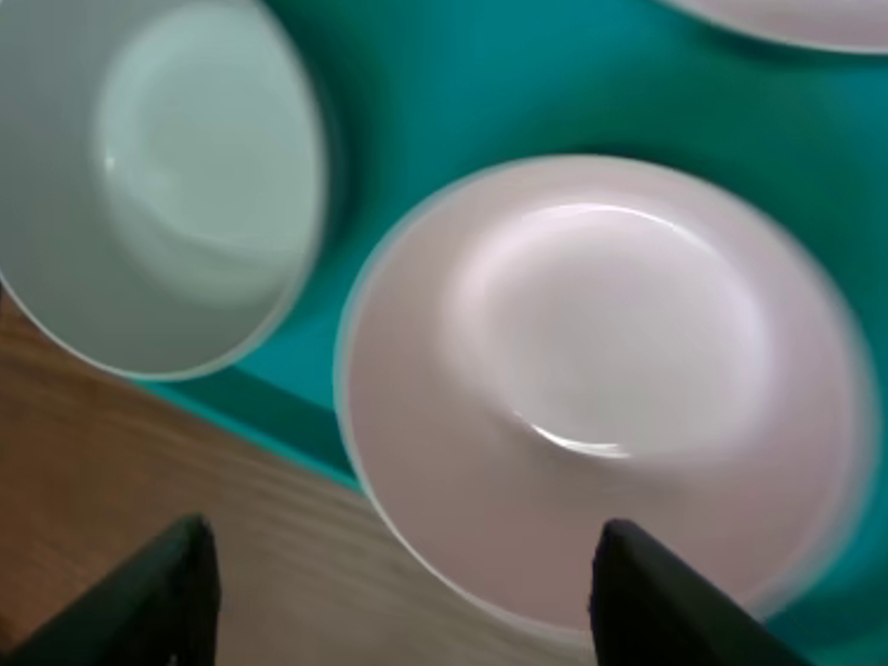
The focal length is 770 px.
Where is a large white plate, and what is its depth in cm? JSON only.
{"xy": [601, 355], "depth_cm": 21.3}
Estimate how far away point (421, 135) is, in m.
0.228
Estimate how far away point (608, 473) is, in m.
0.215
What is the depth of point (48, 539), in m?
0.315
